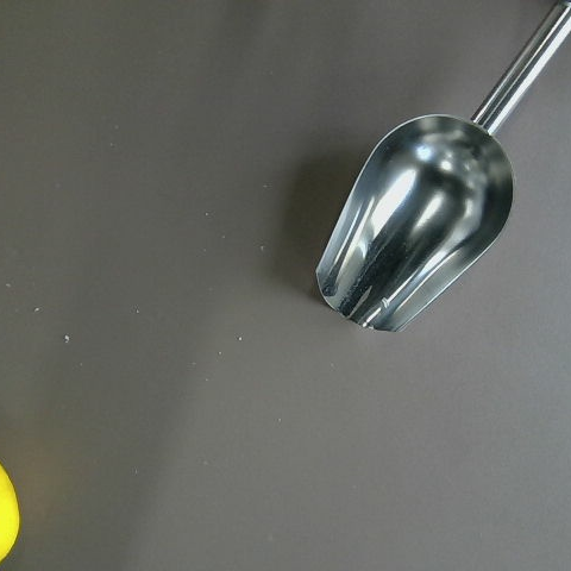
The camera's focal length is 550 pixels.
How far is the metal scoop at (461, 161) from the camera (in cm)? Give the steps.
True size: about 8.1 cm
Edges: (395, 128), (511, 186)
Apparent size = sqrt((511 - 395)^2 + (186 - 128)^2) = 130 px
Distance from the camera = focal length * true size / apparent size = 550 * 8.1 / 130 = 34.3 cm
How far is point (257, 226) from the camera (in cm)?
37.3
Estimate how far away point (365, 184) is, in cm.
34.9
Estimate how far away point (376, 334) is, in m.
0.379
